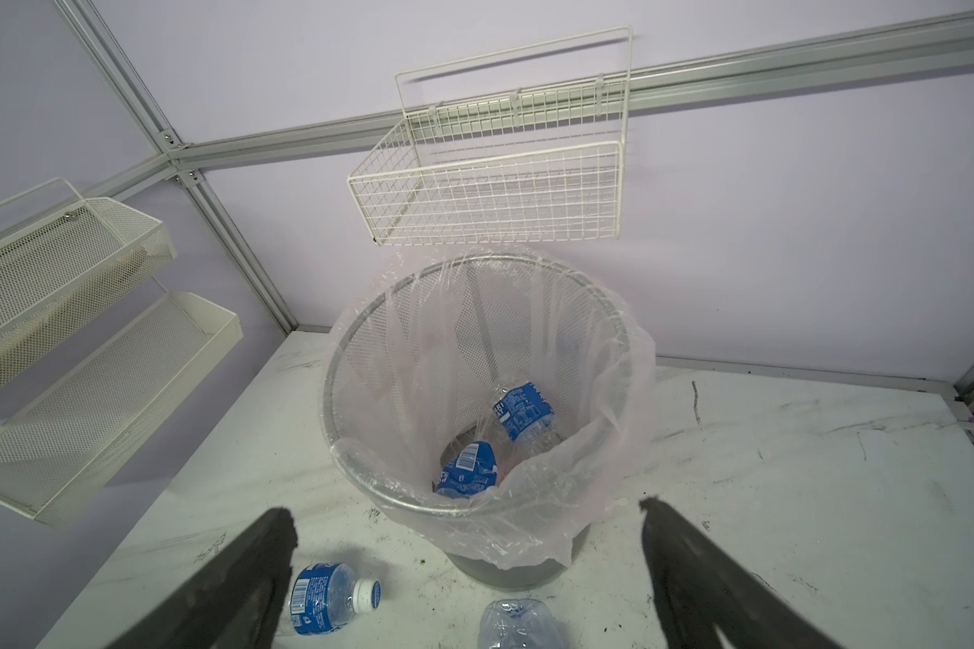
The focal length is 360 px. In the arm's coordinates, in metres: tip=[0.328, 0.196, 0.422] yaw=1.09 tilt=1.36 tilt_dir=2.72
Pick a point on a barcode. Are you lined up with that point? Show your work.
Barcode: pixel (466, 461)
Where the gripper would land if lowered straight down: below the image
Error right in the image ≈ -0.070 m
Error up in the image ≈ 0.198 m
Image right, in the arm's axes = (cos(yaw), sin(yaw)) = (cos(1.09), sin(1.09)) = (0.462, 0.887)
Image up, in the arm's axes = (-sin(yaw), cos(yaw)) = (-0.887, 0.462)
Move = error right · image right + error up · image up = -0.070 · (0.462, 0.887) + 0.198 · (-0.887, 0.462) = (-0.208, 0.029) m
Goal = tip + move = (0.328, 0.196) + (-0.208, 0.029) = (0.120, 0.225) m
Distance to move = √((-0.208)² + 0.029²) = 0.210 m
Lined up (within 0.02 m)? 0.210 ≥ 0.02, so no
